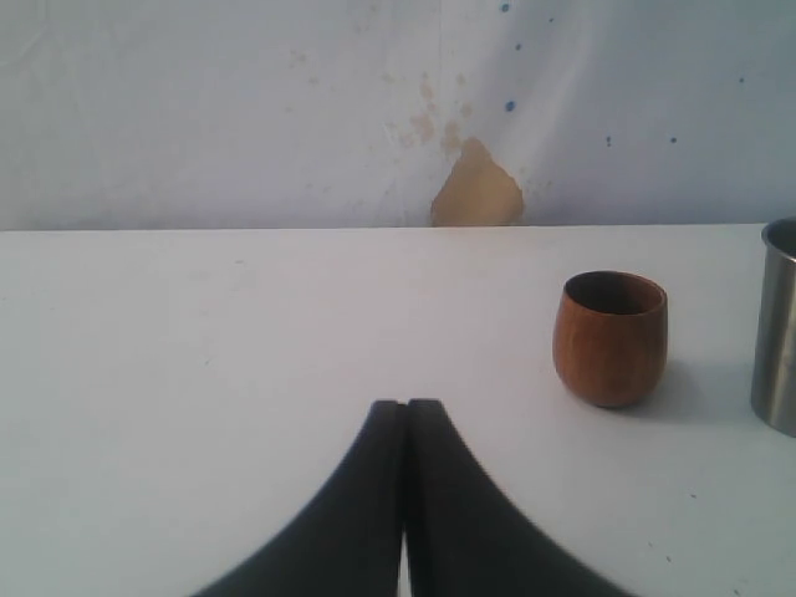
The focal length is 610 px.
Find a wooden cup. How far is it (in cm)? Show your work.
Location: (610, 340)
Endpoints: (610, 271), (610, 408)
Span in the image = 408 − 271 = 137 px
True span ≈ 9.3 cm
Distance = focal length × true span ÷ span in the image = 610 × 9.3 ÷ 137 = 41.4 cm
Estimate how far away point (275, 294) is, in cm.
57.9
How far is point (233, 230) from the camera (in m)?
0.727
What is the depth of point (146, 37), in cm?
62.9
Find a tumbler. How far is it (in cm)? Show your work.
Location: (780, 326)
Endpoints: (773, 222), (773, 428)
Span in the image = 428 − 222 = 206 px
True span ≈ 13.1 cm
Distance = focal length × true span ÷ span in the image = 610 × 13.1 ÷ 206 = 38.8 cm
